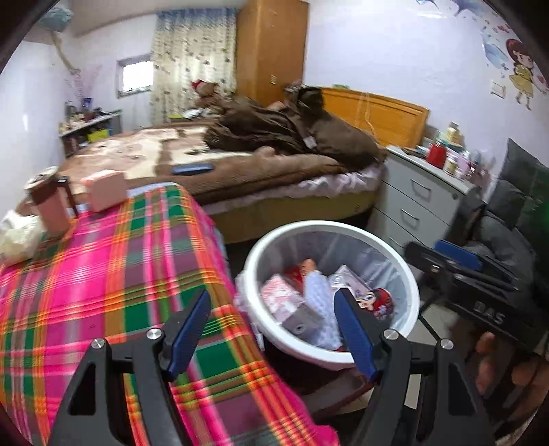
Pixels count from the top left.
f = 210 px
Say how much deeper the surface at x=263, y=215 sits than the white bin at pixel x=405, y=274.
43.9 cm
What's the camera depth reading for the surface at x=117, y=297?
20.2 cm
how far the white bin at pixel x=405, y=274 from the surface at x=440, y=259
17.2 cm
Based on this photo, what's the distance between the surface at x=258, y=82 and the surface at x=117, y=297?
207.5 cm
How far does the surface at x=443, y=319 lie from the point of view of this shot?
69.9 cm
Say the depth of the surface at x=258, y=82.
160.3 cm
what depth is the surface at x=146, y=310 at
19.7 cm
